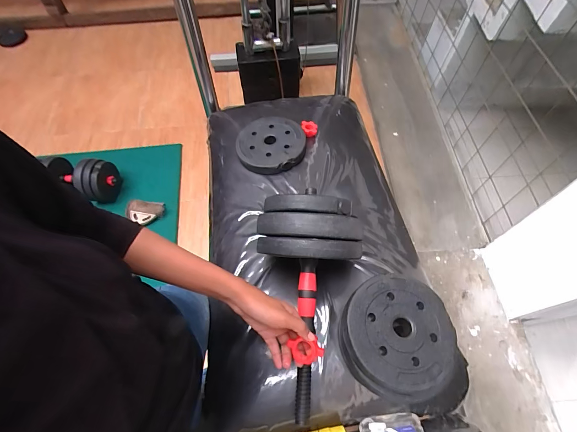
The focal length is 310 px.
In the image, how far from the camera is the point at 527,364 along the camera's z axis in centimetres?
105.7

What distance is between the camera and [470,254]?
1242mm

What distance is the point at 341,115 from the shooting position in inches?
35.36

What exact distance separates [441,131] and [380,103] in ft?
1.13

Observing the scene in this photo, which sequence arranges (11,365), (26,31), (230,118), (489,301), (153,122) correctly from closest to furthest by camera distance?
(11,365) < (230,118) < (489,301) < (153,122) < (26,31)

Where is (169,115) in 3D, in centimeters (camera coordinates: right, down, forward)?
(-66.4, -56.2, 172.2)

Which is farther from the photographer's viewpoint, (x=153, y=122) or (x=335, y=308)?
(x=153, y=122)

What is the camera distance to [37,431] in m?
0.17

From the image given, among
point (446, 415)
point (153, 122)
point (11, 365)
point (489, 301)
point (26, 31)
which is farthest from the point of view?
point (26, 31)

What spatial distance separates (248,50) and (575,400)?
186.2 cm

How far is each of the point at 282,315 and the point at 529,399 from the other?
1106 millimetres

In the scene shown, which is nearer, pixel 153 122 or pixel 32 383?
pixel 32 383

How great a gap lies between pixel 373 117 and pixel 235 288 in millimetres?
1471

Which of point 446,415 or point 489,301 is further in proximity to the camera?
point 489,301

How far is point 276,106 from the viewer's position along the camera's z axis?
0.90 m

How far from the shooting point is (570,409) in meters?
1.24

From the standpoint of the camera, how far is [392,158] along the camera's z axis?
1486 mm

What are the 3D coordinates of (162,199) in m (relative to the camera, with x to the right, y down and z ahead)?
(-0.598, -0.080, 1.464)

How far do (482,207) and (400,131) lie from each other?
524mm

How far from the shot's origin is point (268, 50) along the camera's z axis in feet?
3.31

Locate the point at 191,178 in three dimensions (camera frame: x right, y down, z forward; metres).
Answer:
(-0.482, -0.184, 1.528)

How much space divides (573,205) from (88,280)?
1.16 m

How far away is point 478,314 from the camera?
1141 millimetres
